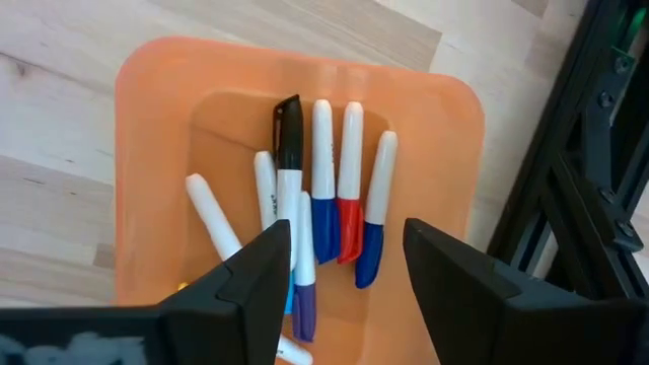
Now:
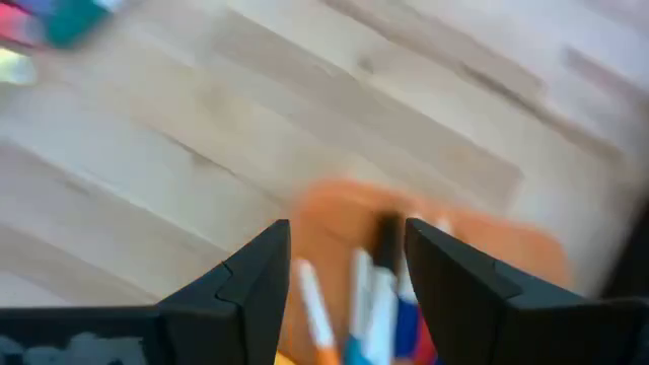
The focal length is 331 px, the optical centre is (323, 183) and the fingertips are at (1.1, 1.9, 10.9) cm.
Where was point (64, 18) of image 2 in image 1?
out of view
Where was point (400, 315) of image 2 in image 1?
[314, 216]
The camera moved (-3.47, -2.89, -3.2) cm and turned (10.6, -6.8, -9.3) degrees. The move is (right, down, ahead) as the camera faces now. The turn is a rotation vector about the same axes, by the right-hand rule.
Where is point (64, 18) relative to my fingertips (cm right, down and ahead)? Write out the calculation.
Same point in image 1: out of view, so can't triangulate
Depth: about 18.6 cm
Right of the camera: about -14.8 cm
Down from the camera: about -9.4 cm
From the fingertips = (right, down, depth) - fingertips = (-14.8, -9.4, 18.6) - (1.1, 1.9, 10.9) = (-15.9, -11.3, 7.7) cm
Between the fingers? no
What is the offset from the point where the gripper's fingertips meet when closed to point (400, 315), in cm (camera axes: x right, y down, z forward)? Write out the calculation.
Same point in image 1: (314, 216)
Lens distortion: small
Corrected for the turn = (314, 216) rotated by (-10.6, 6.8, 9.3) degrees = (343, 281)
Disparity in x = 343 - 400 = -57 px
Pixels from centre = 343 - 323 = 20 px
Depth = (focal length * move right - pixels from centre * move ahead) / disparity = (331 * (-3.47) - 20 * (-3.2)) / (-57) = (-1148.57 - (-64)) / (-57) = -1084.57 / (-57) = 19.0 cm
Right of the camera = (x - centre x) * depth / focal length = (400 - 323) * 19.0 / 331 = 4.4 cm
Down from the camera = (y - centre y) * depth / focal length = (315 - 183) * 19.0 / 331 = 7.6 cm
From the fingertips = (right, down, depth) - fingertips = (4.4, 7.6, 19.0) - (1.1, 1.9, 10.9) = (3.3, 5.7, 8.1) cm
Between the fingers? no
